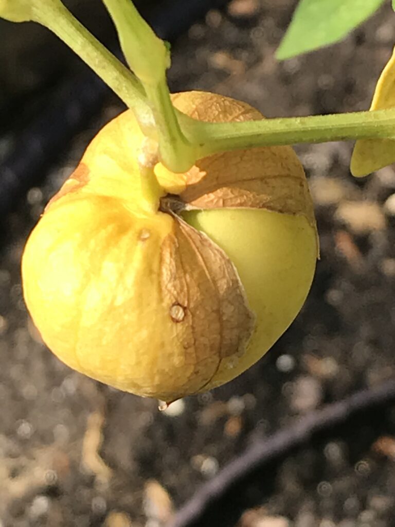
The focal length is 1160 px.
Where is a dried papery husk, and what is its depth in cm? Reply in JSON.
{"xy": [172, 260], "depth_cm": 16.8}
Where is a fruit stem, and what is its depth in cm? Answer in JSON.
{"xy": [149, 175], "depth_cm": 16.5}
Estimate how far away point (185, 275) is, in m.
0.168
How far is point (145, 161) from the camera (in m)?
0.161
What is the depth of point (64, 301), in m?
0.167
